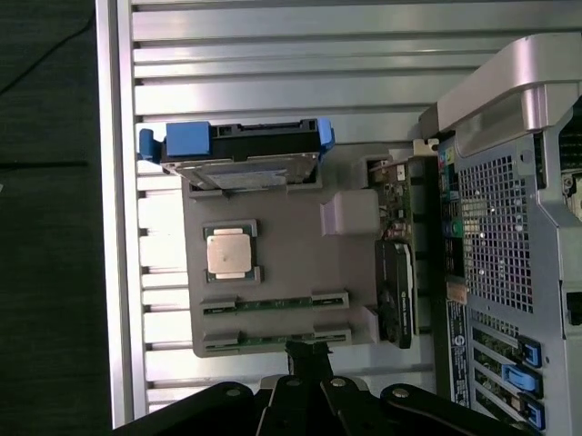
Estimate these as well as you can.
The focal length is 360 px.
**Question:** Could you estimate how far the spot at pixel (71, 182) is from the camera?
(1) 1218 mm
(2) 819 mm
**Answer:** 1

**Question:** Which lies at the greater depth: the spot at pixel (477, 312) or the spot at pixel (336, 162)?
(1) the spot at pixel (336, 162)
(2) the spot at pixel (477, 312)
**Answer:** 1

**Question:** Is the spot at pixel (542, 326) nearer the camera than the spot at pixel (35, 300), or is it the reverse?
(1) the spot at pixel (35, 300)
(2) the spot at pixel (542, 326)
**Answer:** 2

**Question:** Checking: how far is the spot at pixel (367, 77) from my camera right now?
(1) 596 mm
(2) 387 mm
(3) 251 mm
(4) 919 mm
**Answer:** 2

**Question:** How far is the spot at pixel (336, 162) to the spot at pixel (71, 182)?
(1) 2279 mm
(2) 1165 mm
**Answer:** 2

**Question:** distance from camera to the spot at pixel (506, 287)?
(1) 266 mm
(2) 394 mm
(3) 585 mm
**Answer:** 1

**Question:** distance the spot at pixel (35, 300) and the spot at pixel (542, 326)
(1) 251 mm
(2) 800 mm
(3) 1428 mm
(4) 448 mm
**Answer:** 3

